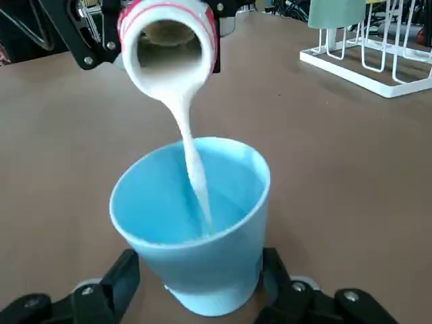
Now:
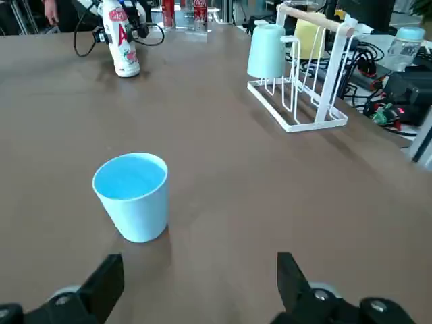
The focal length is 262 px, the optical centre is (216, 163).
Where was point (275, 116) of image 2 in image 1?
[359, 81]
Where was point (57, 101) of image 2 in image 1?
[70, 113]
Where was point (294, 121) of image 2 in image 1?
[395, 81]
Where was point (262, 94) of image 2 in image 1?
[327, 61]
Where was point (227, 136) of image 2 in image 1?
[301, 116]
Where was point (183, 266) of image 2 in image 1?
out of view
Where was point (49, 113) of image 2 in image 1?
[60, 126]
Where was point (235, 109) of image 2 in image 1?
[295, 84]
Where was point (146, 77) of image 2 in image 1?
hidden
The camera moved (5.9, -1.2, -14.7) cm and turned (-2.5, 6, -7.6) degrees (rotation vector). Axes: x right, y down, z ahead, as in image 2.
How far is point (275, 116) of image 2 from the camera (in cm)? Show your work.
Match in image 1: (359, 81)
Lens distortion: small
Corrected for the turn = (359, 81) rotated by (2.5, -6, 7.6) degrees = (337, 90)
Shift in x = 337 − 275 = 62 px
Pixels from centre = 337 − 216 = 121 px
Depth = (focal length × move right − pixels from centre × move ahead) / shift = (262 × 5.9 − 121 × (-14.7)) / 62 = (1545.8 − (-1778.7)) / 62 = 3324.5 / 62 = 53.6 cm
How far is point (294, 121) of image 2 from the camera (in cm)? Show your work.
Match in image 1: (395, 81)
Lens distortion: small
Corrected for the turn = (395, 81) rotated by (2.5, -6, 7.6) degrees = (368, 96)
Shift in x = 368 − 294 = 74 px
Pixels from centre = 368 − 216 = 152 px
Depth = (focal length × move right − pixels from centre × move ahead) / shift = (262 × 5.9 − 152 × (-14.7)) / 74 = (1545.8 − (-2234.4)) / 74 = 3780.2 / 74 = 51.1 cm
